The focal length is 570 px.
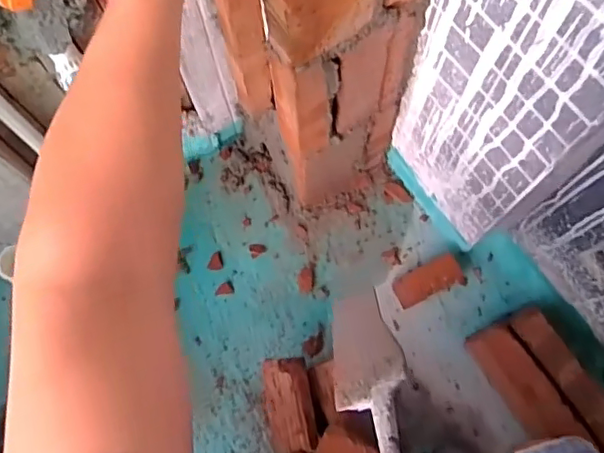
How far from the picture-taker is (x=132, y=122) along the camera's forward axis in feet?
1.017

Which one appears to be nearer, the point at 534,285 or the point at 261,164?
the point at 534,285

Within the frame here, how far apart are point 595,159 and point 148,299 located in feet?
1.696

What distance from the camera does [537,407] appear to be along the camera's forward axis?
789 mm

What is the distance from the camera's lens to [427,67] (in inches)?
26.81

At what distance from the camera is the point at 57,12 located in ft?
1.917

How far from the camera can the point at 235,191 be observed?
3.278 feet

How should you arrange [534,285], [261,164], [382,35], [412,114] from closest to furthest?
[382,35] < [412,114] < [534,285] < [261,164]

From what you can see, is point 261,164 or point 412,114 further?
point 261,164

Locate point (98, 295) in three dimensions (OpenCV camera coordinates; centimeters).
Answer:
(-9.8, 3.1, 28.6)

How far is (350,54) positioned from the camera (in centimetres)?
59.0

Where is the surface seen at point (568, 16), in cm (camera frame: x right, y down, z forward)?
(21.6, -17.0, 43.3)

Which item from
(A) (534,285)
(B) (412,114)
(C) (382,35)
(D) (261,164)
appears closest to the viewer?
(C) (382,35)

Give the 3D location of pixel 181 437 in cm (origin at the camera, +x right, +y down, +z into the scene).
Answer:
(-5.5, 9.4, 28.2)

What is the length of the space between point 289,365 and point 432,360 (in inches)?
10.33

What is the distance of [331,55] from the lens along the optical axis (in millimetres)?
561

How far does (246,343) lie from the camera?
3.075 feet

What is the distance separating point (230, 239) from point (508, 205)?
18.27 inches

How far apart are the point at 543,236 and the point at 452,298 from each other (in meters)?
0.189

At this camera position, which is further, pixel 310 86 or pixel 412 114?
pixel 412 114

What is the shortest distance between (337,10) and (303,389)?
49.7 cm

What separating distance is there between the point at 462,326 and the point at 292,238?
307 millimetres

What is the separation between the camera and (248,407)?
0.914 m
